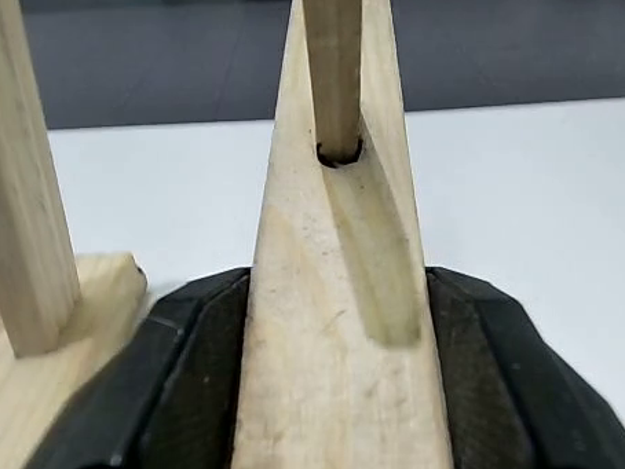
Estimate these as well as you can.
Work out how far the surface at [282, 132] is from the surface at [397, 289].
2.2 inches
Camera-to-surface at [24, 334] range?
7.3 inches
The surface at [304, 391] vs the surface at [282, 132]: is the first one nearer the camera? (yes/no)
yes
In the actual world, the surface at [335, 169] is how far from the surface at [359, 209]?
0.6 inches
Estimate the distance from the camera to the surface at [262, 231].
3.9 inches
